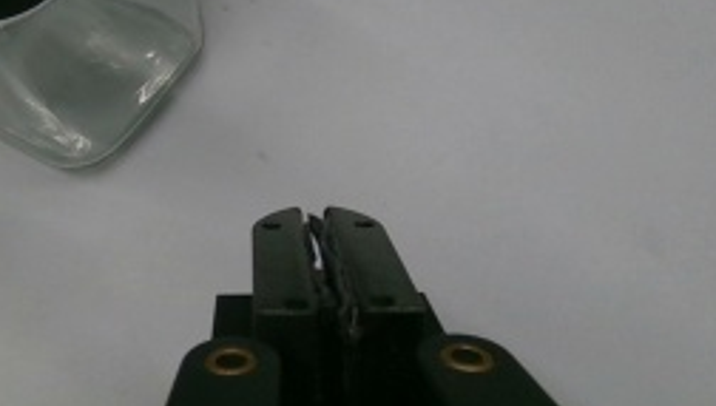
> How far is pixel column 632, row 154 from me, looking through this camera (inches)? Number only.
7.8
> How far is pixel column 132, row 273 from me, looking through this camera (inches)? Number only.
6.5
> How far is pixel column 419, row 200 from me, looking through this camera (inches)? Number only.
7.3
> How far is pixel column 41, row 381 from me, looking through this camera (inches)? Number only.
5.9
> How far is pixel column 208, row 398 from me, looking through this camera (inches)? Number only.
2.4
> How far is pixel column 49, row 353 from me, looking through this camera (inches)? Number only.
6.0
